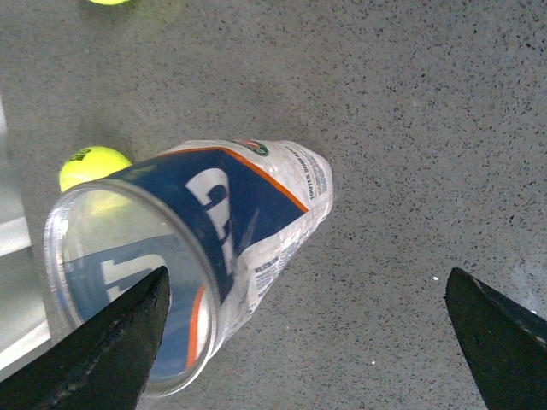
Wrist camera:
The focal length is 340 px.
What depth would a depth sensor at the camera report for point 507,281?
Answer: 256mm from the camera.
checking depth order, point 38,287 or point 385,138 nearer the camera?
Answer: It looks like point 385,138 is nearer.
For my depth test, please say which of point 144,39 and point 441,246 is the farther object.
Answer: Point 144,39 sits farther back.
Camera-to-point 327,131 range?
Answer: 275mm.
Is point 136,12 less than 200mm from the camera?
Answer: No
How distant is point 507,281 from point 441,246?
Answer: Estimated: 53mm.
